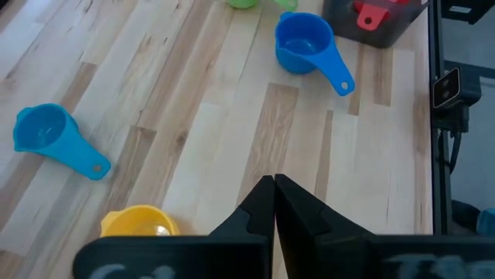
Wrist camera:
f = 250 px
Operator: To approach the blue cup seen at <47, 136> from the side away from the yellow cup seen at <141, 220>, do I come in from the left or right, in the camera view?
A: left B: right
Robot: A
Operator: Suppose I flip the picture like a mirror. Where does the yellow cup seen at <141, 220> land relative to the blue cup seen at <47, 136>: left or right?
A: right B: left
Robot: B
